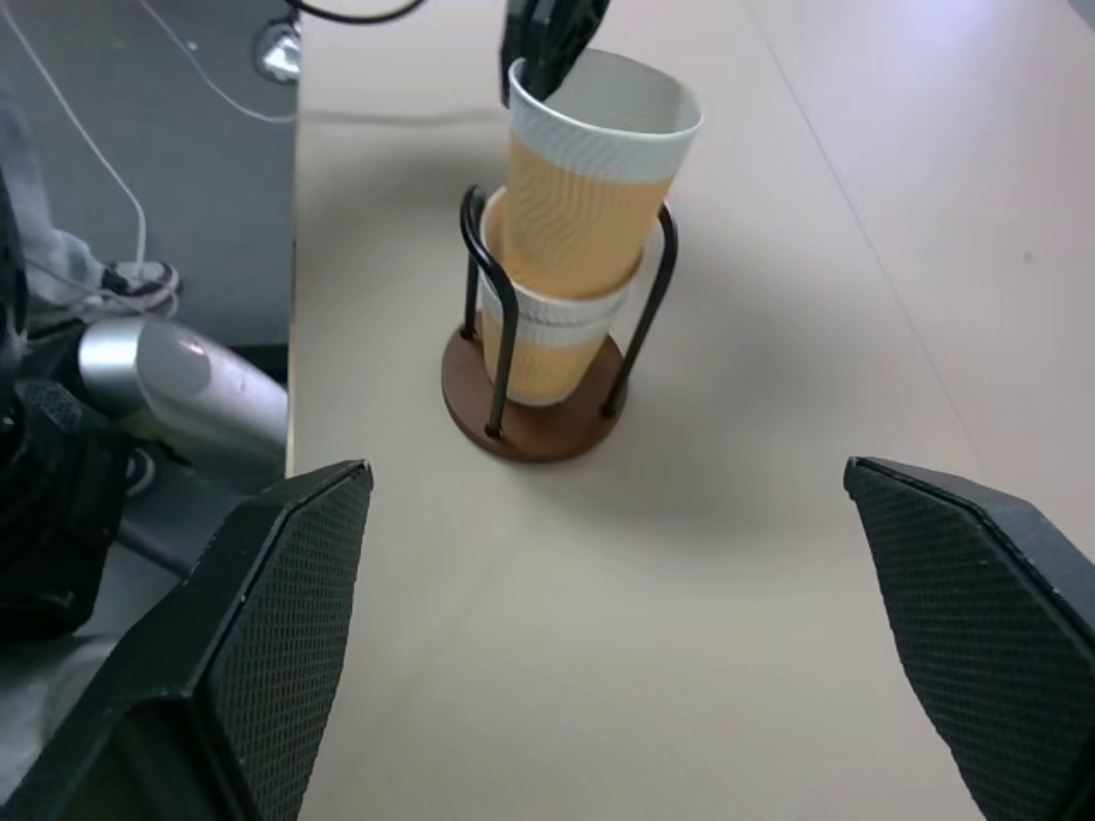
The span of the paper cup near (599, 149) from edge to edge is 5.9 cm.
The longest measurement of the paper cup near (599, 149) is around 9.5 cm.
